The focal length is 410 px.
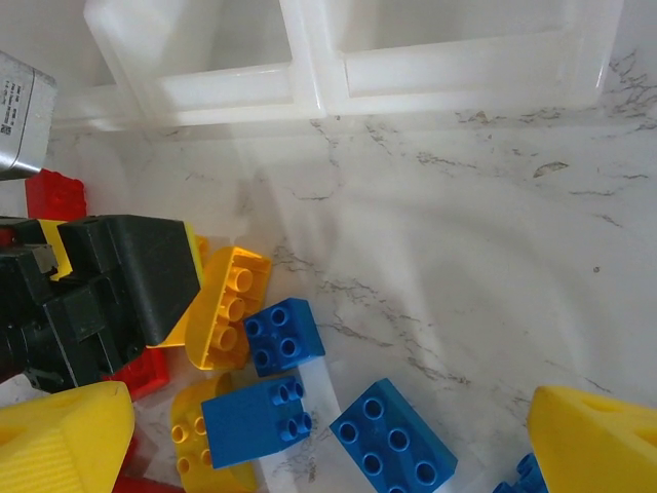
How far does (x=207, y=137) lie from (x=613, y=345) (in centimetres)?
25.6

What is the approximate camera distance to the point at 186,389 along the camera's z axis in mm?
232

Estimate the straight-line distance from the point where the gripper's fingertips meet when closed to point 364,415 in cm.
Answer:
9.2

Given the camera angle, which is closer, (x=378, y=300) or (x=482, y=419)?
(x=482, y=419)

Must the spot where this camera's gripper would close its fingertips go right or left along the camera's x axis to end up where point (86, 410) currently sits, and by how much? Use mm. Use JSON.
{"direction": "left", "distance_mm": 47}

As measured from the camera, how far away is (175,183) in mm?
278

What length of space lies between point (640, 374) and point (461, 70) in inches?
5.68

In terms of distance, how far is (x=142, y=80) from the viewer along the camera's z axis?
0.769 ft

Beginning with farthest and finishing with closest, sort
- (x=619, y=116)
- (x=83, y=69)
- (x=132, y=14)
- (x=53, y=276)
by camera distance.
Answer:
(x=83, y=69), (x=132, y=14), (x=619, y=116), (x=53, y=276)

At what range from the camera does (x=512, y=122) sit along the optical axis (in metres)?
0.198

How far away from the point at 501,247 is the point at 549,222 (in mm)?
23

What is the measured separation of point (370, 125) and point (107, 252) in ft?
0.488

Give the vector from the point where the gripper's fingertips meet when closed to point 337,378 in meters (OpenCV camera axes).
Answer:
(0.004, 0.030, 0.115)

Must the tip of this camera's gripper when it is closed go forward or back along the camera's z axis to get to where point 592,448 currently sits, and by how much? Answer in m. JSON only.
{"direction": "back", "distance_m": 0.021}

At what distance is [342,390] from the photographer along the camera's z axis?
0.206m

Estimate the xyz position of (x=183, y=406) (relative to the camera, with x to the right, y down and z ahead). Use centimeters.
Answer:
(-8.0, 8.6, 22.2)

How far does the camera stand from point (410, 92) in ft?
0.606

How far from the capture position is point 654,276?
0.540 ft

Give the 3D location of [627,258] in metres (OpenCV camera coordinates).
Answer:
(0.127, 0.004, 0.169)

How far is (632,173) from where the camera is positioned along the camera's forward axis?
17.4 cm

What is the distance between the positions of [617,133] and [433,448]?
0.161 meters

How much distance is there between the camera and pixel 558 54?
0.513 ft

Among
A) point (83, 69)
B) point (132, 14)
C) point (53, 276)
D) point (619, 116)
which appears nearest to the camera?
point (53, 276)

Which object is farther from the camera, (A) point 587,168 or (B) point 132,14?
(B) point 132,14

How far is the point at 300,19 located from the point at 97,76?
236mm

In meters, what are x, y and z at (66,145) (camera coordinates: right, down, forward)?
(-0.219, -0.087, 0.334)
